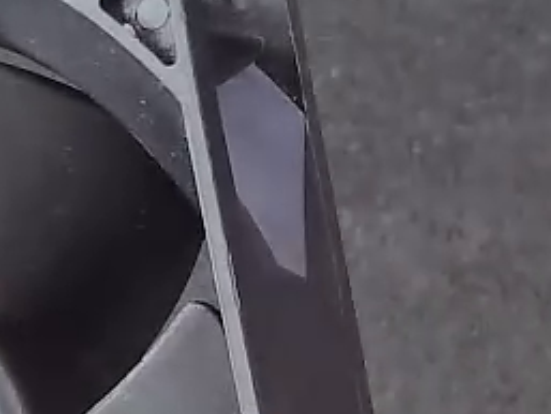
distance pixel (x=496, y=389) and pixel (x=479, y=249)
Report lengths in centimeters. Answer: 2.8
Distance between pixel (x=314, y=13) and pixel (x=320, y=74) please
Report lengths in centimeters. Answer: 1.2
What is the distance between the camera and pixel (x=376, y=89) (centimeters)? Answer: 23.1
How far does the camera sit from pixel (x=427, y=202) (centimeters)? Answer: 23.0
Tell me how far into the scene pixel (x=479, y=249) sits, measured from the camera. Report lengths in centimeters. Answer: 22.9
